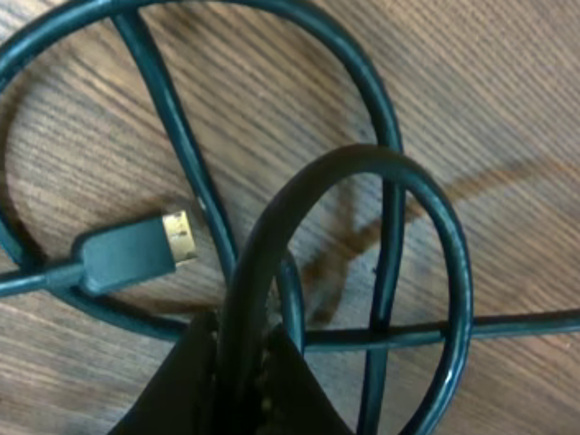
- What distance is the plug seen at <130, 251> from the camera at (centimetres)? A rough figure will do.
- 12 centimetres
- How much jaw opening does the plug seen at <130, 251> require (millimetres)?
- 14 millimetres
